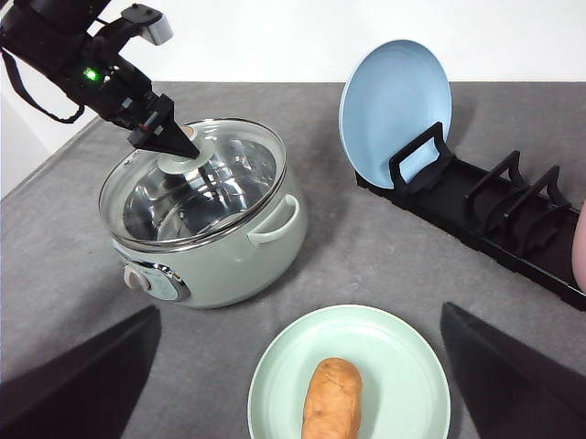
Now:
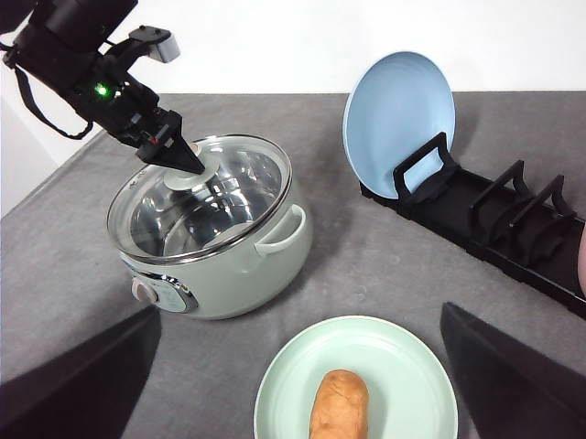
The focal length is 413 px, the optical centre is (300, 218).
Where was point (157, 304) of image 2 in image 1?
[150, 292]
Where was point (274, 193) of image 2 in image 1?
[268, 182]
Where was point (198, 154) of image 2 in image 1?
[192, 138]
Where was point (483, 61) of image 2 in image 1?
[481, 51]
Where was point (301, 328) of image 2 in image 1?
[296, 317]
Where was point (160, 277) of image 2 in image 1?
[152, 265]
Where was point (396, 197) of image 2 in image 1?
[391, 187]
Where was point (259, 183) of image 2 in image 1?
[254, 172]
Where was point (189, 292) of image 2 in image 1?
[182, 280]
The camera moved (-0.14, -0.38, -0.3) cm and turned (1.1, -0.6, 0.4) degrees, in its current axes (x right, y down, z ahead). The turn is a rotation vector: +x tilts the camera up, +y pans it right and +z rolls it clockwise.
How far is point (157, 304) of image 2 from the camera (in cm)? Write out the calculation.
Match in image 1: (150, 292)
Lens distortion: small
Corrected for the turn = (150, 292) rotated by (-1.1, 0.6, -0.4) degrees = (155, 301)
Disparity in y = 301 - 304 = -3 px, too small to triangulate
Depth by eye ≈ 50.1 cm
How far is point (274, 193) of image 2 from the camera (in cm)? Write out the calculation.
Match in image 1: (268, 182)
Lens distortion: small
Corrected for the turn = (268, 182) rotated by (-1.1, 0.6, -0.4) degrees = (272, 190)
Disparity in y = 190 - 193 = -3 px, too small to triangulate
Depth by eye ≈ 58.6 cm
